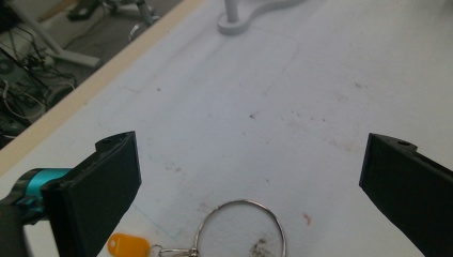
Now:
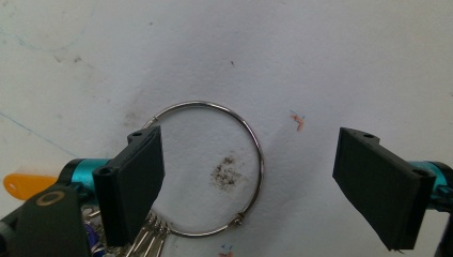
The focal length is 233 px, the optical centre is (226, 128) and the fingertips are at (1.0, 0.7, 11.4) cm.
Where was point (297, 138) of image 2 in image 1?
[307, 230]
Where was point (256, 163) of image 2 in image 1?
[281, 245]
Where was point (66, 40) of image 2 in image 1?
[175, 159]
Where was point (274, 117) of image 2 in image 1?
[292, 214]
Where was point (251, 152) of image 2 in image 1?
[277, 237]
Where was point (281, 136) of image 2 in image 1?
[297, 227]
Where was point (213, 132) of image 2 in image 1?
[253, 220]
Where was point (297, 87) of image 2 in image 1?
[306, 197]
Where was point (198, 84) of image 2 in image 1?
[247, 190]
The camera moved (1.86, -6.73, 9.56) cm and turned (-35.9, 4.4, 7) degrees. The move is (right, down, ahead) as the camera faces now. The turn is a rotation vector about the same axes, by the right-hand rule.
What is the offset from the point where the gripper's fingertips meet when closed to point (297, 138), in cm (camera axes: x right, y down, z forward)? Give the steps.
In image 1: (307, 230)
Lens distortion: small
With the camera's turn undone = (307, 230) rotated by (35.9, -4.4, -7) degrees = (286, 68)
Shift in y = 68 - 138 = -70 px
Pixels from centre = 68 - 128 = -60 px
Depth = (focal length * move down - pixels from centre * move ahead) / shift = (233 * (-6.73) - (-60) * 9.56) / (-70) = (-1568.09 - (-573.6)) / (-70) = -994.49 / (-70) = 14.2 cm
Right of the camera = (x - centre x) * depth / focal length = (297 - 226) * 14.2 / 233 = 4.3 cm
Down from the camera = (y - centre y) * depth / focal length = (138 - 128) * 14.2 / 233 = 0.6 cm
Offset = (right, down, depth) - fingertips = (4.3, 0.6, 14.2) - (1.0, 0.7, 11.4) = (3.3, -0.1, 2.8) cm
Between the fingers? no
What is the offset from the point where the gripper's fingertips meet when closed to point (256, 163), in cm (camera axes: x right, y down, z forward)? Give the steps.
In image 1: (281, 245)
Lens distortion: small
With the camera's turn undone = (281, 245) rotated by (35.9, -4.4, -7) degrees = (262, 84)
Shift in y = 84 - 163 = -79 px
Pixels from centre = 84 - 128 = -44 px
Depth = (focal length * move down - pixels from centre * move ahead) / shift = (233 * (-6.73) - (-44) * 9.56) / (-79) = (-1568.09 - (-420.64)) / (-79) = -1147.45 / (-79) = 14.5 cm
Right of the camera = (x - centre x) * depth / focal length = (256 - 226) * 14.5 / 233 = 1.9 cm
Down from the camera = (y - centre y) * depth / focal length = (163 - 128) * 14.5 / 233 = 2.2 cm
Offset = (right, down, depth) - fingertips = (1.9, 2.2, 14.5) - (1.0, 0.7, 11.4) = (0.9, 1.5, 3.1) cm
Between the fingers? no
